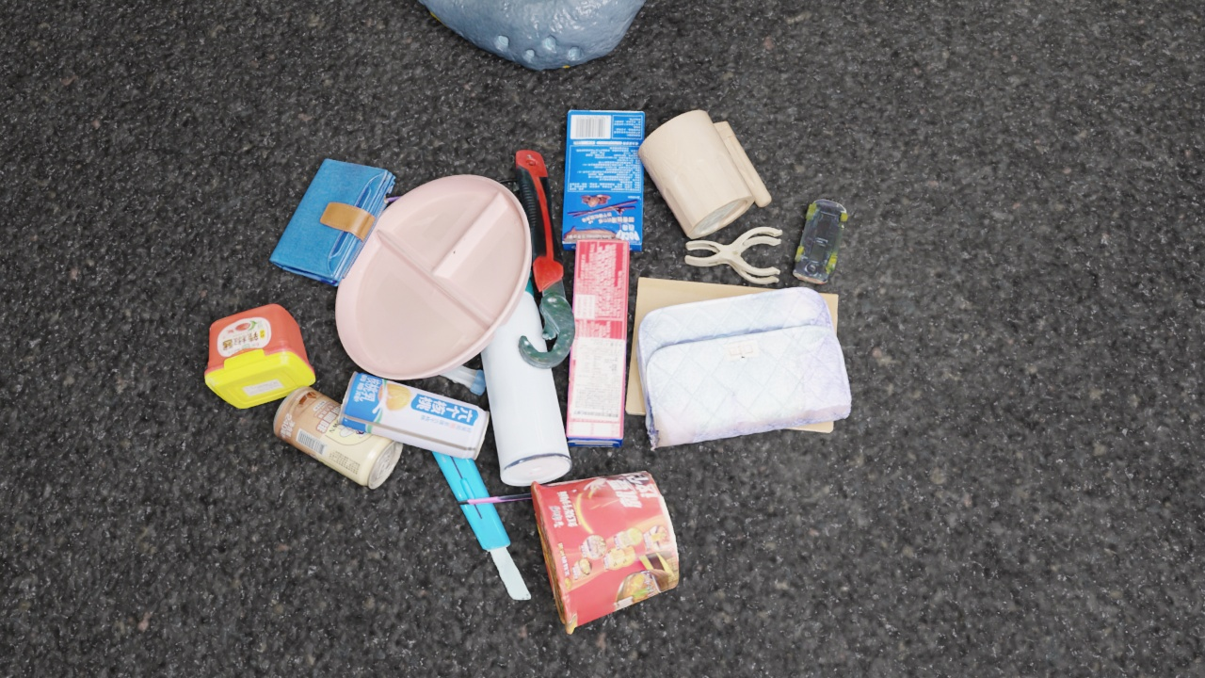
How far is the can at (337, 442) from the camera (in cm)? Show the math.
Edge pixels: (280, 404), (393, 470)
True size: about 13.0 cm
Size in the image = sqrt((393 - 280)^2 + (470 - 404)^2) = 131 px
Focal length: about 860 px
Depth = focal length * true size / size in the image = 860 * 13.0 / 131 = 85.3 cm
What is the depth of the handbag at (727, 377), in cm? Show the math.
Edge pixels: (632, 364), (845, 364)
True size: about 20.7 cm
Size in the image = 845 - 632 = 213 px
Depth = focal length * true size / size in the image = 860 * 20.7 / 213 = 83.6 cm
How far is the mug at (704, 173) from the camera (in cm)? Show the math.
Edge pixels: (670, 119), (732, 222)
True size: about 12.6 cm
Size in the image = sqrt((732 - 670)^2 + (222 - 119)^2) = 120 px
Depth = focal length * true size / size in the image = 860 * 12.6 / 120 = 90.3 cm
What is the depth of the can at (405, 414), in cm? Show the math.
Edge pixels: (344, 396), (484, 437)
True size: about 14.0 cm
Size in the image = sqrt((484 - 344)^2 + (437 - 396)^2) = 146 px
Depth = focal length * true size / size in the image = 860 * 14.0 / 146 = 82.5 cm
